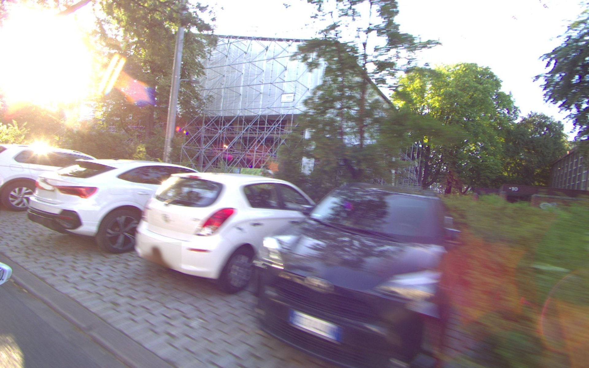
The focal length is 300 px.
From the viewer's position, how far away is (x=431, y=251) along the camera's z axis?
260cm

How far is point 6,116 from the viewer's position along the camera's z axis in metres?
38.0

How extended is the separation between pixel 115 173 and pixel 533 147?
50.3 metres

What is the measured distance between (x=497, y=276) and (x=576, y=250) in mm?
854

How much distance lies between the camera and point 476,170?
131ft

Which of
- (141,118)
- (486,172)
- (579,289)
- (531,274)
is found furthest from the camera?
(486,172)

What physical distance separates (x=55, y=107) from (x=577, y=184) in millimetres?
84273

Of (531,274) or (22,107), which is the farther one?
(22,107)

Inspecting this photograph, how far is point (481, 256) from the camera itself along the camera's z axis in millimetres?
4537

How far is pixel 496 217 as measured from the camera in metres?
6.08

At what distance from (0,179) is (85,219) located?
4.71m

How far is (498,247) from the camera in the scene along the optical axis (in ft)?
14.3

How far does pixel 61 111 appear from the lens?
5936 centimetres

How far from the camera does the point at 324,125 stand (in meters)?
7.63

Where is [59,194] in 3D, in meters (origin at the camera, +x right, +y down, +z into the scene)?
(-3.64, 0.03, 4.66)

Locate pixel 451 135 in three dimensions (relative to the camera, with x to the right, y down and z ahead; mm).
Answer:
(3141, -1100, 6116)

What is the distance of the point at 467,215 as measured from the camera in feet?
18.1

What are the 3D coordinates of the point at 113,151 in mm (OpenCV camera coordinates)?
(-8355, -1820, 13834)

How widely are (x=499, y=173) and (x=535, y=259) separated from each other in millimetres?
50816

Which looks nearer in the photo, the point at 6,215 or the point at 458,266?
the point at 458,266

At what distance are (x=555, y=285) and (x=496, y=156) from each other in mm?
43842

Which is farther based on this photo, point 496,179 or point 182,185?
point 496,179

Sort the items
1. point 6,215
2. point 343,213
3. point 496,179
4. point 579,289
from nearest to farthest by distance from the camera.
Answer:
point 579,289 < point 343,213 < point 6,215 < point 496,179
